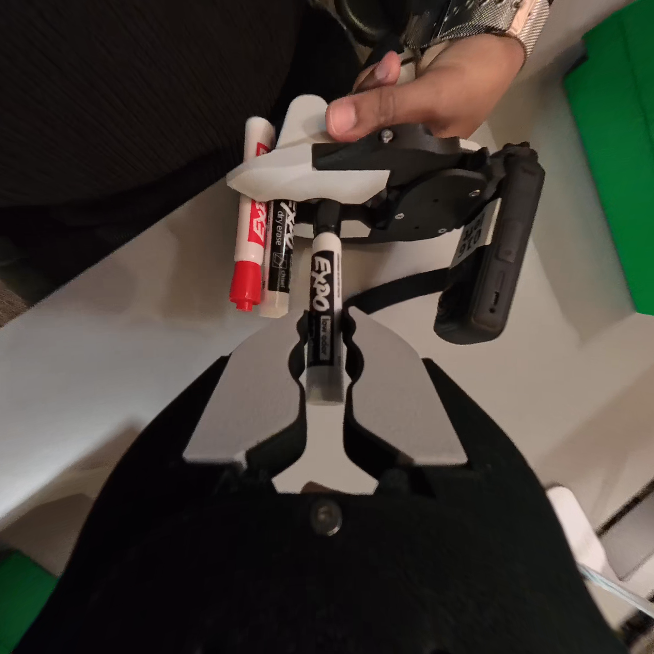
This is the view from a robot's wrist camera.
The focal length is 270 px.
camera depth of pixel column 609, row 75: 228 millimetres
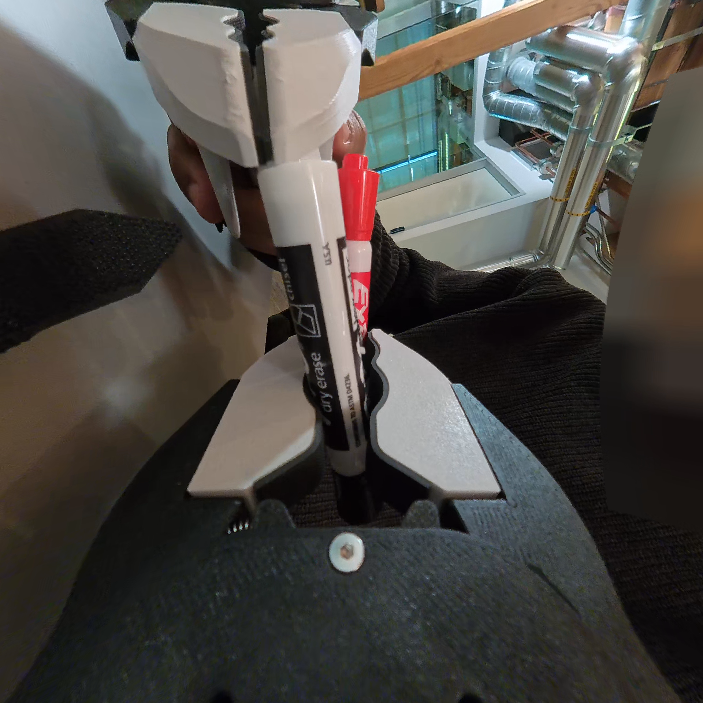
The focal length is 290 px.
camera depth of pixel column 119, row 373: 110 millimetres
